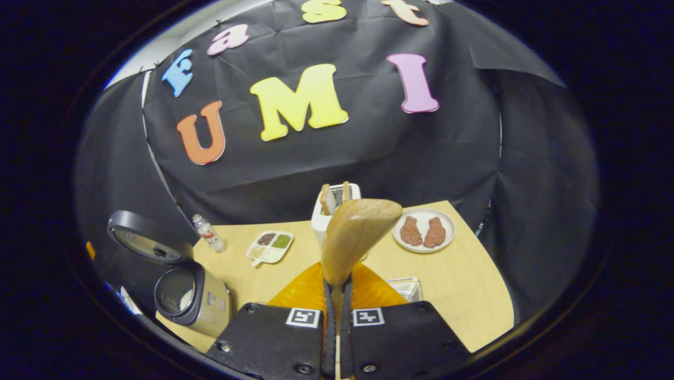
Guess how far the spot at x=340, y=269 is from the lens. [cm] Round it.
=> About 10 centimeters
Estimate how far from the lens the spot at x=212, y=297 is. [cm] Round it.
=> About 26 centimeters
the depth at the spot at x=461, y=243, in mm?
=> About 410 millimeters
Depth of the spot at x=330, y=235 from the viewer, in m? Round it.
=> About 0.09 meters
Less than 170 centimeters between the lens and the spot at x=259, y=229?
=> Yes
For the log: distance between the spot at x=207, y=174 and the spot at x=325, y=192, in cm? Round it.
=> About 68 centimeters
